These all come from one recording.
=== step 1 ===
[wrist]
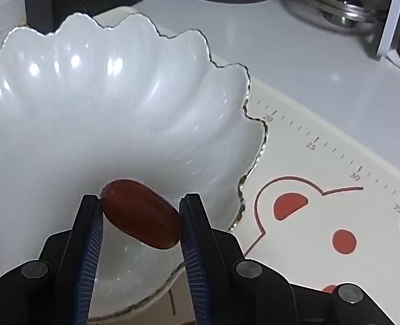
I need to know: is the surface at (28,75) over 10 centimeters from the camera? yes
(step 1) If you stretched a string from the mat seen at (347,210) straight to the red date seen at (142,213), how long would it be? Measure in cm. 19.8 centimeters
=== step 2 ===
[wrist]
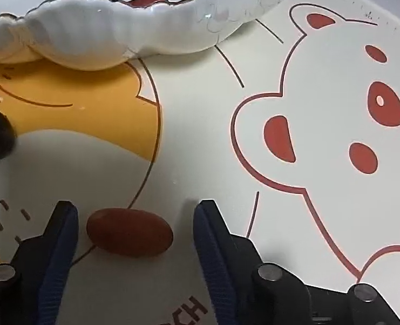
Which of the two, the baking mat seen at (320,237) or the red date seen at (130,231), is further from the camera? the baking mat
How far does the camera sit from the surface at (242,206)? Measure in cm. 14.1 centimeters
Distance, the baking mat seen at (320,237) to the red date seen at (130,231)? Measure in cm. 8.1 centimeters
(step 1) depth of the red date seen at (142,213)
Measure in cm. 11.6 centimeters
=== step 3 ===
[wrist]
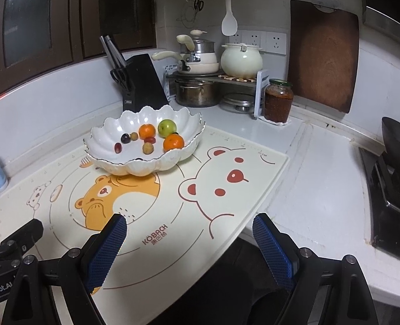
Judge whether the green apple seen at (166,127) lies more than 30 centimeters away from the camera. yes
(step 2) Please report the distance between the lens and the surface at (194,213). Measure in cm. 11.9 centimeters
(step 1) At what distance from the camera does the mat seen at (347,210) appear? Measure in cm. 25.6 centimeters
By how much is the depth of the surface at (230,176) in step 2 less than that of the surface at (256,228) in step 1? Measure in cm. 9.9 centimeters
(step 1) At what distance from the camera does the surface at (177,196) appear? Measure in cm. 24.7 centimeters
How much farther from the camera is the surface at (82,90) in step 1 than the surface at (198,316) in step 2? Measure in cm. 19.3 centimeters
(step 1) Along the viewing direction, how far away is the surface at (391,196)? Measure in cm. 26.5 centimeters
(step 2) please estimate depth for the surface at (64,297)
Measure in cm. 10.8 centimeters
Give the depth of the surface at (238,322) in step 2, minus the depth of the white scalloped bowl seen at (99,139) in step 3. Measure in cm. -33.0 centimeters
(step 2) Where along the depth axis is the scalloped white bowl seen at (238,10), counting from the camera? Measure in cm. 13.2 centimeters
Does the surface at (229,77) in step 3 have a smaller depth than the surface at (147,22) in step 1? no
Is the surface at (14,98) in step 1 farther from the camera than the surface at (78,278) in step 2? yes
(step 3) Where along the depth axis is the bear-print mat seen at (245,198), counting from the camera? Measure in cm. 30.5 centimeters
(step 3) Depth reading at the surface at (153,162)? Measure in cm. 29.5 centimeters
